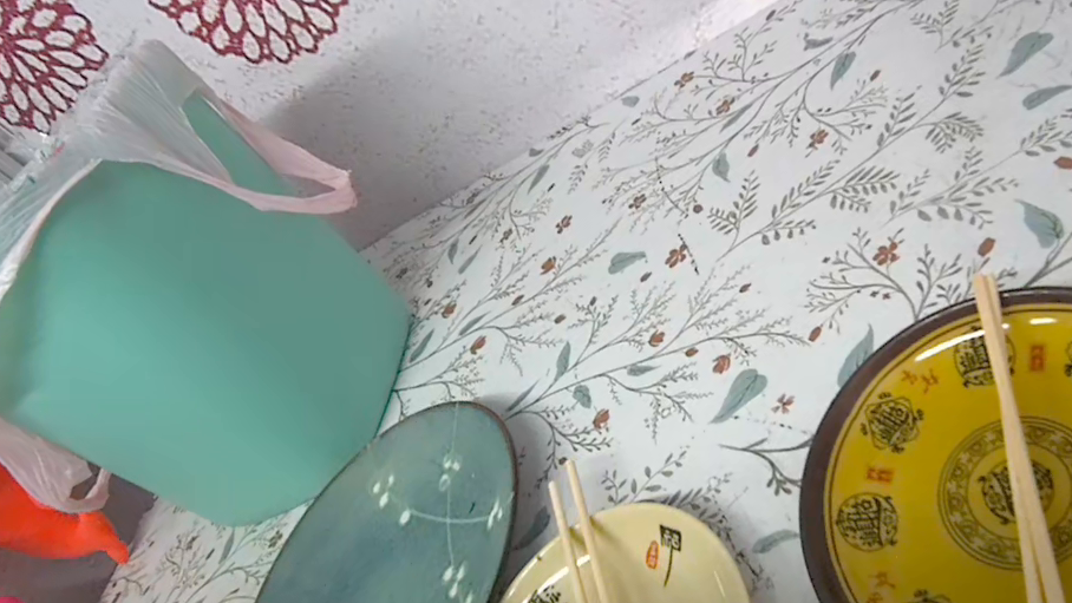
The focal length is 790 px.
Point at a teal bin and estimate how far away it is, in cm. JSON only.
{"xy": [191, 346], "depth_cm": 49.2}
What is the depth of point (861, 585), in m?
0.287
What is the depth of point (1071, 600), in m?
0.249
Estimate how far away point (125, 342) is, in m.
0.471
